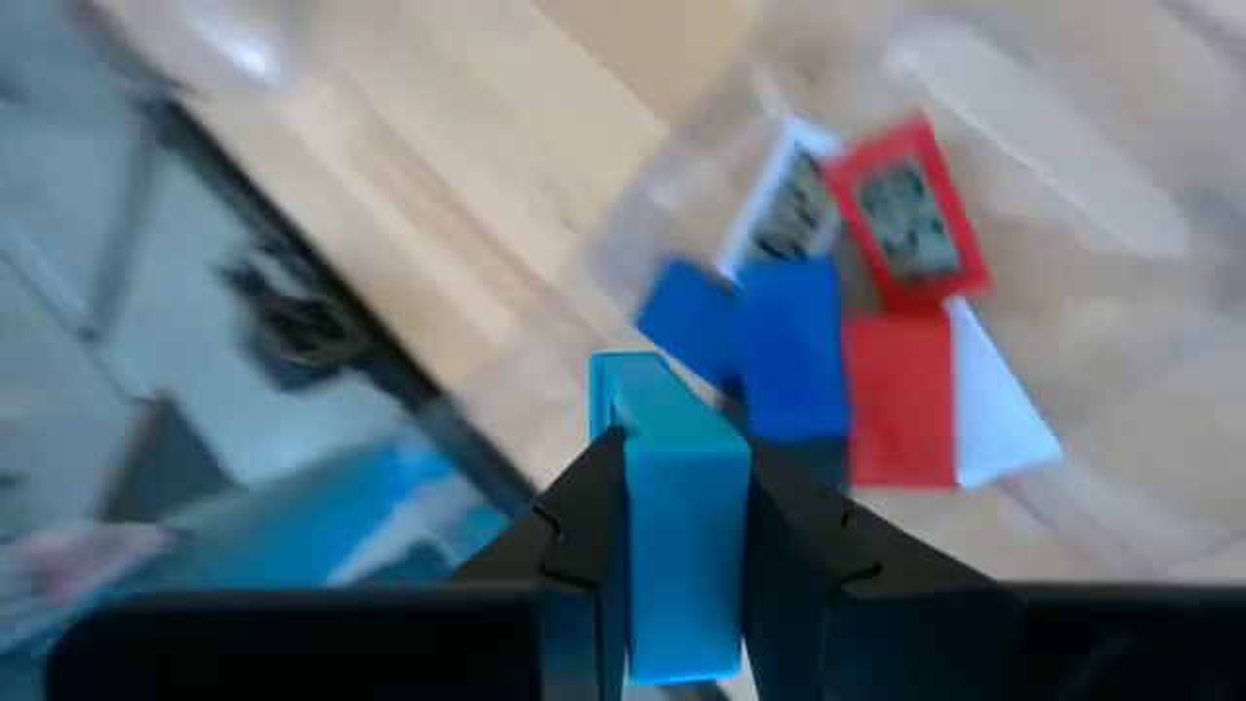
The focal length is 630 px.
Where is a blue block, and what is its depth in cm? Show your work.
Position in the image: (793, 372)
Endpoints: (784, 261), (800, 439)
Size in the image = sqrt((800 - 784)^2 + (439 - 261)^2) = 179 px
Real size: about 6.4 cm
Depth = focal length * real size / size in the image = 630 * 6.4 / 179 = 22.5 cm
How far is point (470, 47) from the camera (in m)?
0.298
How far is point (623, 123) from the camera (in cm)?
27.4
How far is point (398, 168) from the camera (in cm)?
33.3
